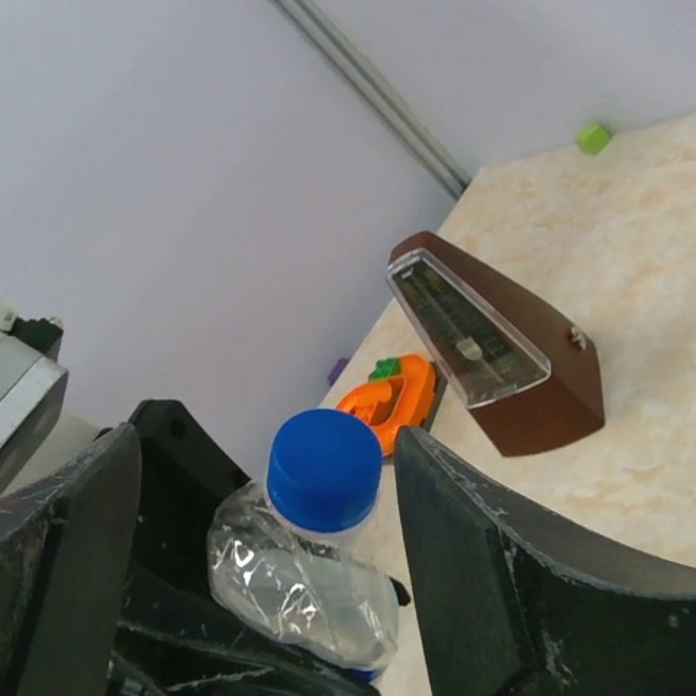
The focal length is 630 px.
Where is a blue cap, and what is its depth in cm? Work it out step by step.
Pixel: (324, 467)
Edges: (312, 530), (336, 410)
Span in the image = √((336 − 312)² + (530 − 410)²) = 122 px
True span ≈ 3.2 cm
Depth = focal length × true span / span in the image = 630 × 3.2 / 122 = 16.5 cm
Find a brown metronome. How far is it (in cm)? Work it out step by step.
Pixel: (512, 351)
Edges: (428, 232), (576, 440)
Span in the image = √((576 − 428)² + (440 − 232)²) = 255 px
True span ≈ 20.5 cm
Depth = focal length × true span / span in the image = 630 × 20.5 / 255 = 50.6 cm
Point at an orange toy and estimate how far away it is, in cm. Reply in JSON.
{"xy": [393, 402], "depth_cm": 69.3}
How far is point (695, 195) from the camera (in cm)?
56.8
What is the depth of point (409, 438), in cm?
13.6
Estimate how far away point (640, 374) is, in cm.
49.1
